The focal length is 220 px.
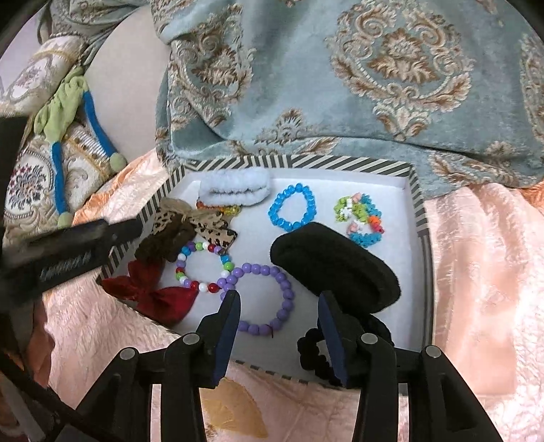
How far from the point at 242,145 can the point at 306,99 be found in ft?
0.429

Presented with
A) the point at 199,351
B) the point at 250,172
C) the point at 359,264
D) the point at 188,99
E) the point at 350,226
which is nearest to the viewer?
the point at 199,351

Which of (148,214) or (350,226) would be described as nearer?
(350,226)

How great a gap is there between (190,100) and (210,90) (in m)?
0.039

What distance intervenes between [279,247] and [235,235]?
0.068 meters

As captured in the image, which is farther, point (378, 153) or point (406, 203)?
point (378, 153)

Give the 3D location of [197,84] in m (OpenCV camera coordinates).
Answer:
(-0.132, -0.245, 0.323)

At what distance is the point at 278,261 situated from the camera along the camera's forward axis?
0.184 m

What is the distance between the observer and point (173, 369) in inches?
2.14

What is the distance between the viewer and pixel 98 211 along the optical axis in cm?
39.5

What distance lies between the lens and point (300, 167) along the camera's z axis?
0.891 feet

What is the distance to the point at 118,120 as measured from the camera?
542mm

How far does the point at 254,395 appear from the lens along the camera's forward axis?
0.413ft

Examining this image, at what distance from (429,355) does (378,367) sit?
24 mm

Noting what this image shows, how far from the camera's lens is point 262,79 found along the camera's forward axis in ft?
0.994

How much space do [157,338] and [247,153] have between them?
301 millimetres

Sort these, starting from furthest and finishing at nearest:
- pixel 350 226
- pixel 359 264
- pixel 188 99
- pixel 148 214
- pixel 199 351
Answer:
pixel 188 99
pixel 148 214
pixel 350 226
pixel 359 264
pixel 199 351

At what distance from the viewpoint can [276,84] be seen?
30.2 cm

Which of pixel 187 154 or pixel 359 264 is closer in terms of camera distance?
pixel 359 264

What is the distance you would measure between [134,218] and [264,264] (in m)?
0.126

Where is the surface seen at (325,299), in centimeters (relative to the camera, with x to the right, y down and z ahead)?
(2.7, 4.0, 10.6)

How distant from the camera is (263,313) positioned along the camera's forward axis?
0.172 m

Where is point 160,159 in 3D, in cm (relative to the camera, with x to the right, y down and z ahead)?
(-23.3, -13.4, 41.0)
